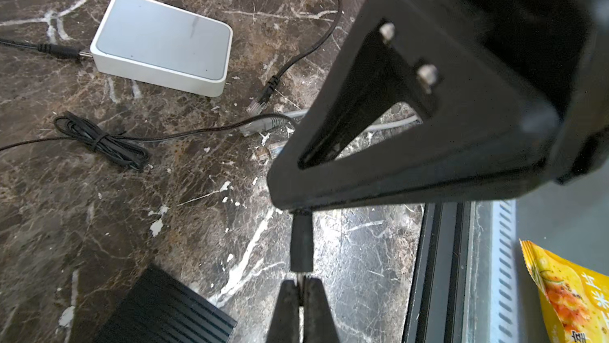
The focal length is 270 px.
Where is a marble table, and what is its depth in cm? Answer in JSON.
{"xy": [19, 231], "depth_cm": 17.1}
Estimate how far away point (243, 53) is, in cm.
29.3
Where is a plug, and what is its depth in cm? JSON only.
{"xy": [301, 242], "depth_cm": 9.7}
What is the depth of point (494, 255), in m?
0.305
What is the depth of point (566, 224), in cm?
37.8
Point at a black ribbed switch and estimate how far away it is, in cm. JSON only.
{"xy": [158, 329], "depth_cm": 15.8}
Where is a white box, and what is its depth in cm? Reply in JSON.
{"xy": [162, 40], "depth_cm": 23.8}
